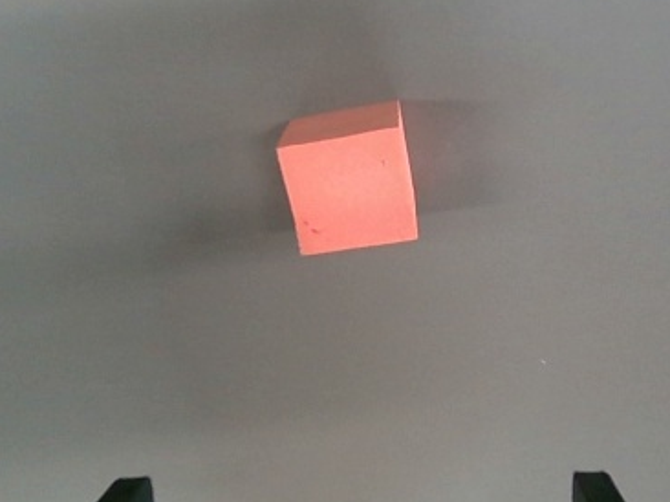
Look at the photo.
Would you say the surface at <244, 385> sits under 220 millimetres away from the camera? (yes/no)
No

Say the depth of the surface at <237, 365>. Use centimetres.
~47.8 centimetres

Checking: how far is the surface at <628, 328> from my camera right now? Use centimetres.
~44.2 centimetres

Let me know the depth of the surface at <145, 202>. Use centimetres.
~43.4 centimetres

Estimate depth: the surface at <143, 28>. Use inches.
~15.3 inches

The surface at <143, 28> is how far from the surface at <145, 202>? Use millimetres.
~101 millimetres

